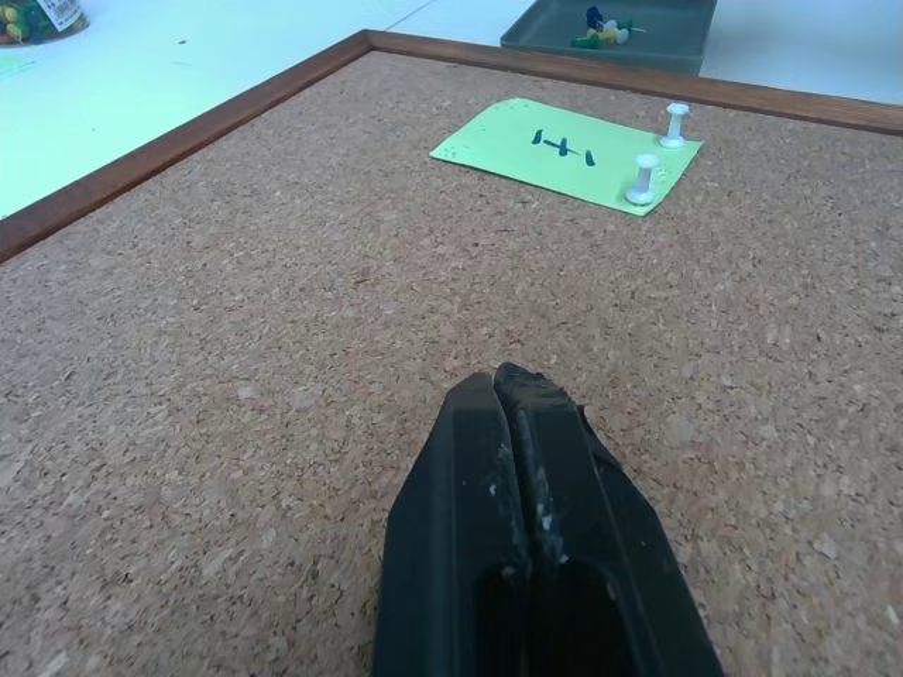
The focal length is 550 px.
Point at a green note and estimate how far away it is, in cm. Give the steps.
Position in the image: (562, 151)
Edge pixels: (463, 128), (676, 180)
Size in pixels = sqrt((676 - 463)^2 + (180 - 128)^2) = 219 px
Real size ≈ 7.3 cm
Depth = focal length * real size / size in pixels = 550 * 7.3 / 219 = 18.3 cm
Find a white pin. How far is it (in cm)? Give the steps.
Position in the image: (641, 193)
Edge pixels: (639, 205), (645, 154)
Size in pixels = sqrt((645 - 639)^2 + (205 - 154)^2) = 51 px
Real size ≈ 1.3 cm
Depth = focal length * real size / size in pixels = 550 * 1.3 / 51 = 14.0 cm
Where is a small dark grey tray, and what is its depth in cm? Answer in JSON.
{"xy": [672, 43], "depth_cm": 24.8}
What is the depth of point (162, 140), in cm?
19.4
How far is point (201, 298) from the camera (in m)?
0.14
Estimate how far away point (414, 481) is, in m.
0.08
